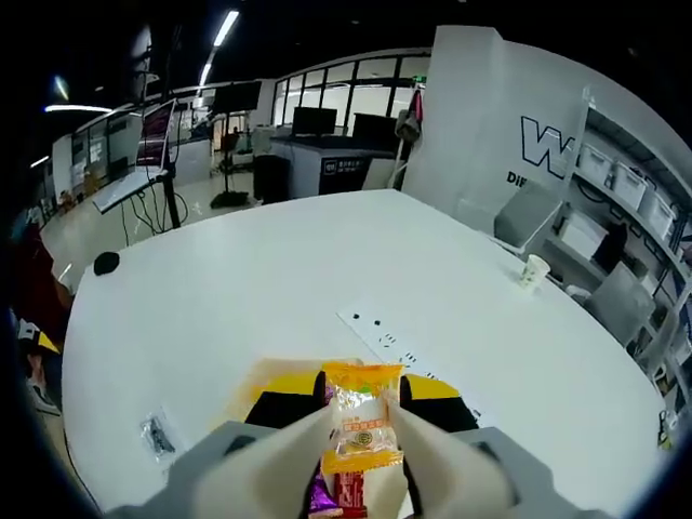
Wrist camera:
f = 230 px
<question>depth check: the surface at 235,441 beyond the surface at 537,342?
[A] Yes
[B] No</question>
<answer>[B] No</answer>
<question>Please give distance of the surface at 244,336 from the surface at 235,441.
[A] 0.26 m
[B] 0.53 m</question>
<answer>[A] 0.26 m</answer>
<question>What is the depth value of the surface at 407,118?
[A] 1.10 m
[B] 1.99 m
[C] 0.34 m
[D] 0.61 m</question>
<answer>[B] 1.99 m</answer>
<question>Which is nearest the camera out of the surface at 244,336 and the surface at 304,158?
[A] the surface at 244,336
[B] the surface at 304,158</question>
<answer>[A] the surface at 244,336</answer>
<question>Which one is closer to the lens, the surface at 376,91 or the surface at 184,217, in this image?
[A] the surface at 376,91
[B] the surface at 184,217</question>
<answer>[B] the surface at 184,217</answer>
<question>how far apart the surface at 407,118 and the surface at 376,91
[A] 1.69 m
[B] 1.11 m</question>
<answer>[A] 1.69 m</answer>
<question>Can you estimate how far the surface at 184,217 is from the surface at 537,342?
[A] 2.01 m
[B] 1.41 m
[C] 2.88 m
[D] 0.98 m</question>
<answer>[C] 2.88 m</answer>
